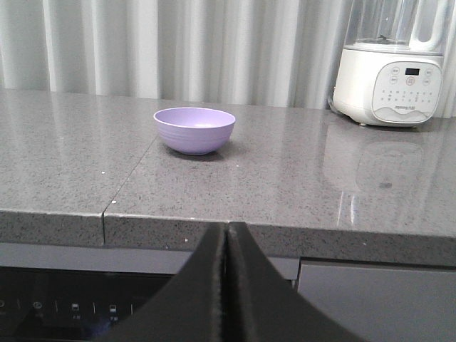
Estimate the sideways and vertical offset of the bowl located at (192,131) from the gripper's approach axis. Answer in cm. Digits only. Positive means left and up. [4.8, -7.9]
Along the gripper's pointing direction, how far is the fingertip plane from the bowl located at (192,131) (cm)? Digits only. 40.5
